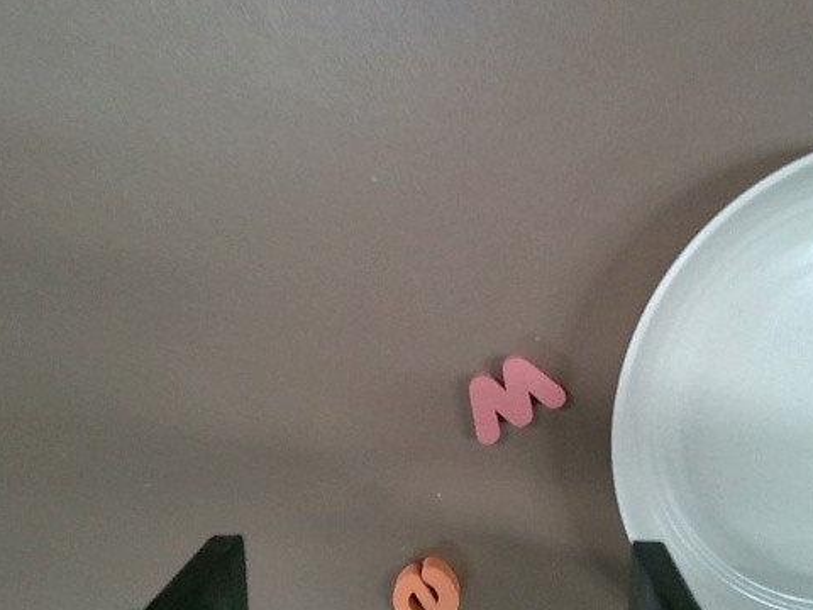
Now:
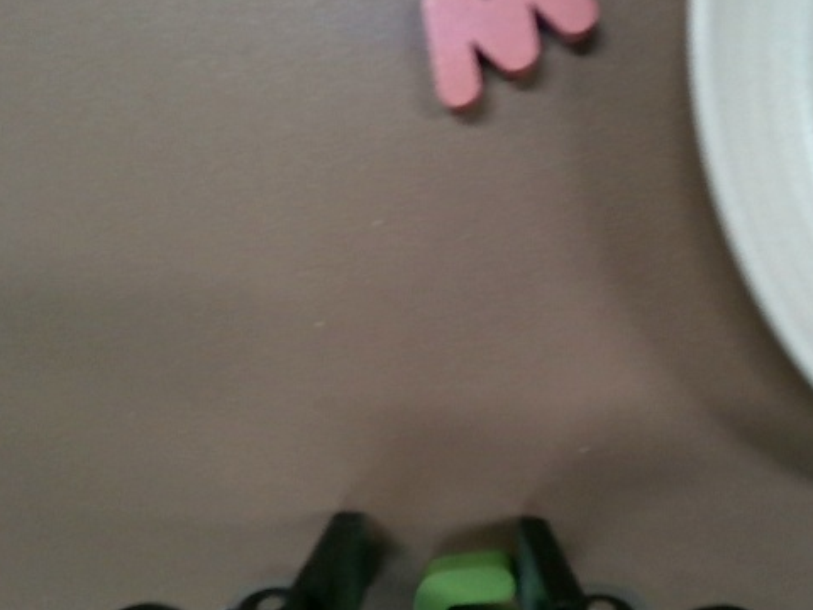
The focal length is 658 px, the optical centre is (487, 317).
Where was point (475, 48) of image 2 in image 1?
[496, 413]
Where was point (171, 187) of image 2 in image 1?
[317, 476]
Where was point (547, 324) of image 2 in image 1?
[537, 554]
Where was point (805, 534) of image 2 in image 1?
out of view
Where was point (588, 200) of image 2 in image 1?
[560, 488]
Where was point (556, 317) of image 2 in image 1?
[542, 550]
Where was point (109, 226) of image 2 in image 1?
[279, 496]
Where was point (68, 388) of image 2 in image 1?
[252, 586]
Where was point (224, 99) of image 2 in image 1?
[349, 428]
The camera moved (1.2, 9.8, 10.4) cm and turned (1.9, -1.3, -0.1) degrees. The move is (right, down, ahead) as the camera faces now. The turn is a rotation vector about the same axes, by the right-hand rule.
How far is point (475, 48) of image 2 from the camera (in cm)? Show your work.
Match in image 1: (496, 413)
Lens distortion: small
With the camera's turn undone = (496, 413) rotated by (-1.9, 1.3, 0.1) degrees = (511, 435)
Disparity in y = 435 − 48 = 387 px
Pixels from centre = 435 − 317 = 118 px
Depth = (focal length × move down − pixels from centre × move ahead) ÷ disparity = (658 × 9.8 − 118 × 10.4) ÷ 387 = (6448.4 − 1227.2) ÷ 387 = 5221.2 ÷ 387 = 13.5 cm
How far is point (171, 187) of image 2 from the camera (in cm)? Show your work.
Match in image 1: (317, 476)
Lens distortion: small
With the camera's turn undone = (317, 476) rotated by (-1.9, 1.3, 0.1) degrees = (331, 498)
Disparity in y = 498 − 187 = 311 px
Pixels from centre = 498 − 317 = 181 px
Depth = (focal length × move down − pixels from centre × move ahead) ÷ disparity = (658 × 9.8 − 181 × 10.4) ÷ 311 = (6448.4 − 1882.4) ÷ 311 = 4566 ÷ 311 = 14.7 cm
